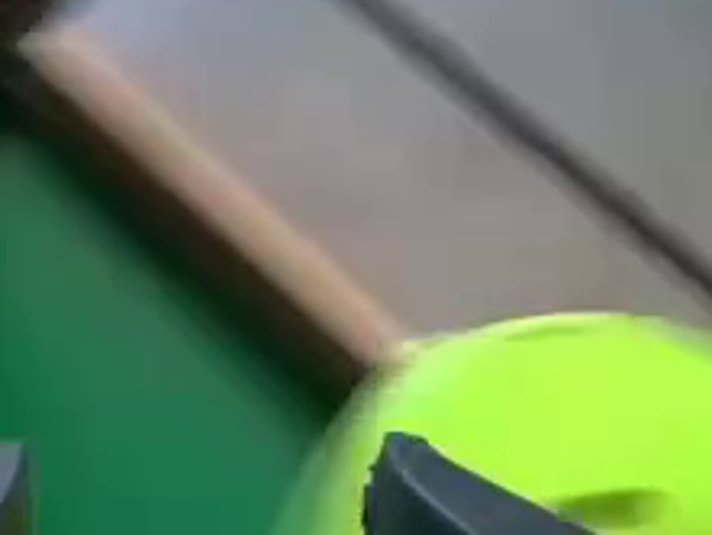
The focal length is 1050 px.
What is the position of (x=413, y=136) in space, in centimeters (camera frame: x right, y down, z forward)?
(8.3, -21.2, 177.8)

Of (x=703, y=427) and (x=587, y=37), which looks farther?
(x=587, y=37)

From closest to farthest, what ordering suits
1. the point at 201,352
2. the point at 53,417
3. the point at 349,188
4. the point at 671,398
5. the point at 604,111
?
the point at 671,398, the point at 53,417, the point at 201,352, the point at 349,188, the point at 604,111

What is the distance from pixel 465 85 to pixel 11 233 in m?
1.626

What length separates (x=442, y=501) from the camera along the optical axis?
0.091 metres

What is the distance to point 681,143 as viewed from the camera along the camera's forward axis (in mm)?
2052

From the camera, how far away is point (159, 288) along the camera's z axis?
347 mm

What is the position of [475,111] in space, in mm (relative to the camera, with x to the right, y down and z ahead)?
(188, -264, 1876)

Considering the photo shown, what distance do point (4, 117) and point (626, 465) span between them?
0.230 meters

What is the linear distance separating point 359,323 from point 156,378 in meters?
0.070

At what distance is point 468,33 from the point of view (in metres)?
1.993

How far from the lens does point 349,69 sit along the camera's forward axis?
5.957 ft

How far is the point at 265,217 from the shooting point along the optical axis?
1.211ft

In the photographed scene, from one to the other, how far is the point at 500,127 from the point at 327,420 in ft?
5.185

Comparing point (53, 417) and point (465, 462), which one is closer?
point (465, 462)

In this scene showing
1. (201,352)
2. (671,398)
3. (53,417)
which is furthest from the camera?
(201,352)

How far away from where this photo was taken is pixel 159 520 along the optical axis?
30.1 cm

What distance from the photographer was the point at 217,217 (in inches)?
13.86

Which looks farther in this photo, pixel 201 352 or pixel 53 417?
pixel 201 352

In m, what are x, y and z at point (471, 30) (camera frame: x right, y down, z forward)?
(0.195, -0.428, 2.004)

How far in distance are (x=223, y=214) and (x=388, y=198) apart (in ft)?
4.358

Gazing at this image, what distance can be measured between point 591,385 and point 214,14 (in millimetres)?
1588

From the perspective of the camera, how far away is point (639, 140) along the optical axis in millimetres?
2009
